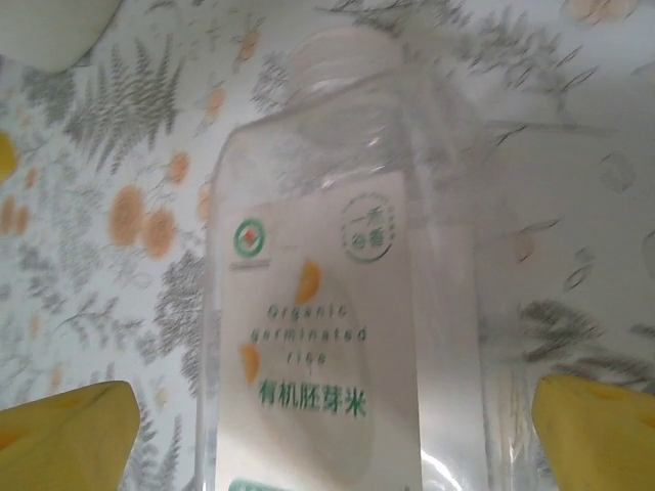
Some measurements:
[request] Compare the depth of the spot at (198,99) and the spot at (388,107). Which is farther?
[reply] the spot at (198,99)
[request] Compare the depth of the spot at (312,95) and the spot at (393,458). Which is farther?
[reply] the spot at (312,95)
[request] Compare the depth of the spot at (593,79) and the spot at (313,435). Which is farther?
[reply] the spot at (593,79)
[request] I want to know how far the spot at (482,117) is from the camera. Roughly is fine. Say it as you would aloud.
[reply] thirteen centimetres
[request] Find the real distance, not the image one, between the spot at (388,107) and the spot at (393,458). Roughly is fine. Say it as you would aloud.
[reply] twelve centimetres
